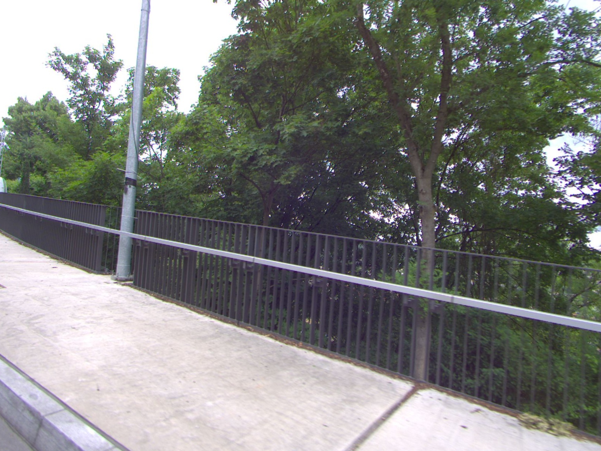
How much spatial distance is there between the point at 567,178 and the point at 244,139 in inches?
340

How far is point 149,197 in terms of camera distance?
12.3 metres

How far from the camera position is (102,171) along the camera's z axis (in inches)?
390

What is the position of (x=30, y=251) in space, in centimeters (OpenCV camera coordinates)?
(-667, 64, 925)

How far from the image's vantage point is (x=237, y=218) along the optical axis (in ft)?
33.8

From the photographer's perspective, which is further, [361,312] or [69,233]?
[361,312]

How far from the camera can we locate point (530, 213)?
32.9ft

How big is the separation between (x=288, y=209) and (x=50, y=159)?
9618 mm

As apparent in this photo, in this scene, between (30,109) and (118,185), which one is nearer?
(118,185)

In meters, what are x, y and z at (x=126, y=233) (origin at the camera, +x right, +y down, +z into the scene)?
(-3.26, 0.15, 7.00)

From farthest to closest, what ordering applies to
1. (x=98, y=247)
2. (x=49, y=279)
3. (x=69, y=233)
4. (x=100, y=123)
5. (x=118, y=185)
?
(x=100, y=123) → (x=118, y=185) → (x=69, y=233) → (x=98, y=247) → (x=49, y=279)

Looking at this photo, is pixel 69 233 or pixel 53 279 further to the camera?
pixel 69 233

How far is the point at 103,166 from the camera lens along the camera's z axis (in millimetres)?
9798

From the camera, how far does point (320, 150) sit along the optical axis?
8.84 metres

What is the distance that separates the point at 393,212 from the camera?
14.3 meters

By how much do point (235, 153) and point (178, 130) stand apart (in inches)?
109

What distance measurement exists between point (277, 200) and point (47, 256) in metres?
5.90

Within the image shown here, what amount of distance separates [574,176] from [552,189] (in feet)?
19.0

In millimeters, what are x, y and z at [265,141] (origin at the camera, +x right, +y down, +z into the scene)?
(-783, -1814, 8428)

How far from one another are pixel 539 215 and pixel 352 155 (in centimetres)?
568

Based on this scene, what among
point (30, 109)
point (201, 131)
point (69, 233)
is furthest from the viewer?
point (30, 109)

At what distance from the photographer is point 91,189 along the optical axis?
1006 cm

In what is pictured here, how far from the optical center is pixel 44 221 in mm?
9512
